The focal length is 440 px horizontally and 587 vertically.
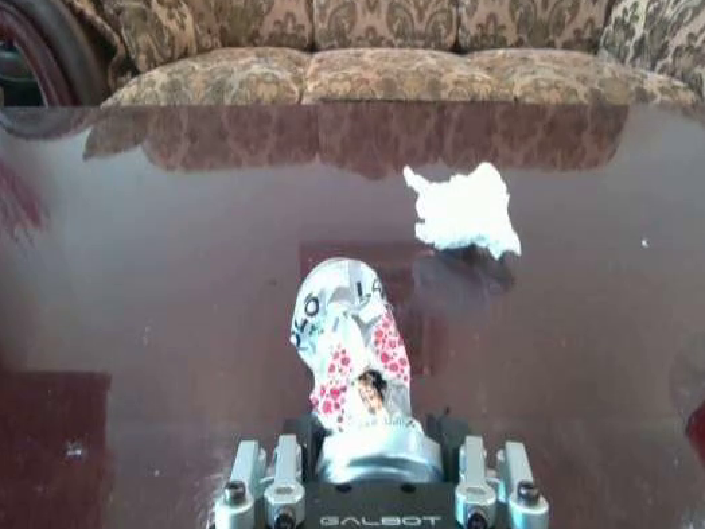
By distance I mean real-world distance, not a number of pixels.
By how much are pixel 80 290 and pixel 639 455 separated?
16.16 inches

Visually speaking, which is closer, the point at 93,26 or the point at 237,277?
the point at 237,277

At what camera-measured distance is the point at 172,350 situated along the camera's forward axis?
0.995 feet

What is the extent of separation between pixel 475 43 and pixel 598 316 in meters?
1.49

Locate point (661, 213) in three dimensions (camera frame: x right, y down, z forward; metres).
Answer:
(0.340, -0.042, 0.488)

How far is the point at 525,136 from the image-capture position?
0.68m

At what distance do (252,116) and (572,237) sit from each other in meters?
0.51

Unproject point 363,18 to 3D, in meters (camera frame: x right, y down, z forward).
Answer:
(0.040, -0.677, 1.636)

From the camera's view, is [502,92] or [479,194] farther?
[502,92]

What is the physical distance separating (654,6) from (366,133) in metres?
1.32

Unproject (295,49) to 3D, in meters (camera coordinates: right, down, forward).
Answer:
(-0.213, -0.597, 1.640)

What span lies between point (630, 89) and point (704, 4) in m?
0.33

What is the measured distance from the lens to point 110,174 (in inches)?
21.78

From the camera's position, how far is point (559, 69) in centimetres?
129.6

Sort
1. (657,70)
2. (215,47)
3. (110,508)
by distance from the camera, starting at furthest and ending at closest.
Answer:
(215,47) > (657,70) > (110,508)

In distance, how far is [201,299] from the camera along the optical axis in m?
0.35

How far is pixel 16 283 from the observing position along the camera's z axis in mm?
365

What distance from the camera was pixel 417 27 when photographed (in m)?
1.65

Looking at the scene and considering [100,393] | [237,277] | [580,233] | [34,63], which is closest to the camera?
[100,393]

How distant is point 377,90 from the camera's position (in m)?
1.15

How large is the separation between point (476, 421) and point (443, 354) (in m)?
0.05

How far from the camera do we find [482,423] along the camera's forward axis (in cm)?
26.3

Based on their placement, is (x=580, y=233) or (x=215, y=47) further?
(x=215, y=47)
